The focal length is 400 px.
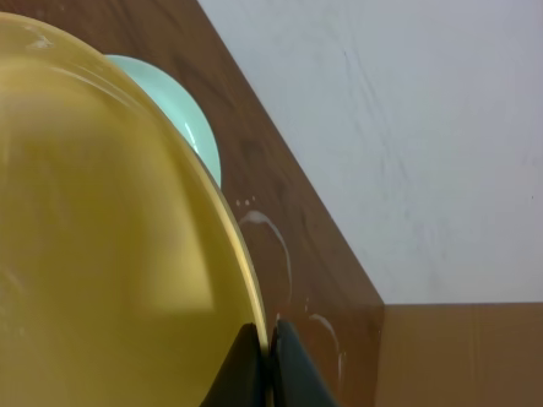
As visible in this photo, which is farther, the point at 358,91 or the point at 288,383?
the point at 358,91

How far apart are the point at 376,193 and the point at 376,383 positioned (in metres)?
0.392

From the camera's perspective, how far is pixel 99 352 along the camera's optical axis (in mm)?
120

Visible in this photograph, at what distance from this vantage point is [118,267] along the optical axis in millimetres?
116

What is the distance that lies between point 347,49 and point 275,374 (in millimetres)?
501

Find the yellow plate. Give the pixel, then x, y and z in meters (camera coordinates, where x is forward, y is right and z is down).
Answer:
(39, 234), at (0.122, -0.073, 0.010)

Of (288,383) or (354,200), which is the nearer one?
(288,383)

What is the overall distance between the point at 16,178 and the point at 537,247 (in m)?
0.753

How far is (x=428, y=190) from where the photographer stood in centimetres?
63.9

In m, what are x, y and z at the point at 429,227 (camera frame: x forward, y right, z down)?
(0.695, 0.272, 0.041)

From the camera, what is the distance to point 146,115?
0.110 m

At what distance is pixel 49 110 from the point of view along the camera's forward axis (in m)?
0.117

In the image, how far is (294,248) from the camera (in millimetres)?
610

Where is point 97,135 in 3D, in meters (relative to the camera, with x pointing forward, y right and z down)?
(0.114, -0.051, -0.020)

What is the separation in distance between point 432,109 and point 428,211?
0.197 metres

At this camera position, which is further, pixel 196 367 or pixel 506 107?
pixel 506 107

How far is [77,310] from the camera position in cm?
12.1

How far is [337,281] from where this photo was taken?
0.719m
